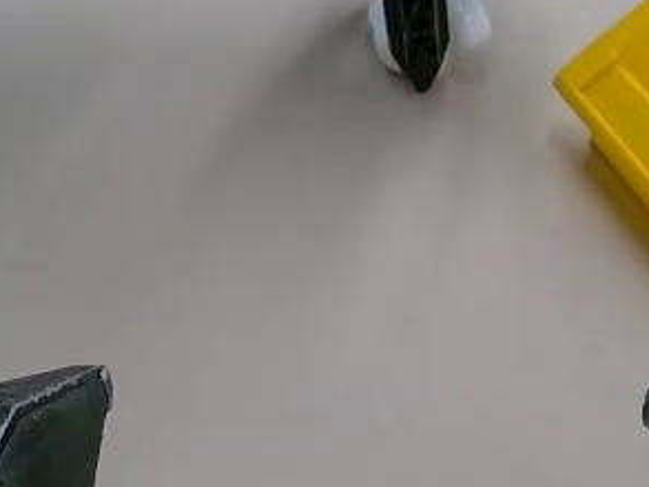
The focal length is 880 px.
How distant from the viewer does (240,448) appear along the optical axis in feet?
0.868

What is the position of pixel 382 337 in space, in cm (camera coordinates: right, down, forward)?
(2.1, 3.4, 30.8)

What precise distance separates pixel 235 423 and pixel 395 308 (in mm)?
79

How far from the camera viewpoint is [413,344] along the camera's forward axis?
308 millimetres

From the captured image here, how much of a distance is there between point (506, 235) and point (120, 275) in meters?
0.154

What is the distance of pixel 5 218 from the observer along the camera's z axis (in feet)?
1.057

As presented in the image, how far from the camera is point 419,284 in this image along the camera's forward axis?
33.1 cm

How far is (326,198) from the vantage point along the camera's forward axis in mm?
358

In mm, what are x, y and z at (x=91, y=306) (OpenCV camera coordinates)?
(-79, 22, 298)

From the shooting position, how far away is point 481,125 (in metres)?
0.410

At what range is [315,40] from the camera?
0.439 metres

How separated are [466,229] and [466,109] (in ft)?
0.271

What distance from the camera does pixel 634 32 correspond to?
38.7cm

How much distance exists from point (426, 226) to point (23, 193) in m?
0.157

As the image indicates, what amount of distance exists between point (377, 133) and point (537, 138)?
0.247ft

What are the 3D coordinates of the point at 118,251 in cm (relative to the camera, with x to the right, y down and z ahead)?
(-7.4, 0.3, 31.8)

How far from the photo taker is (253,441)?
0.267 m
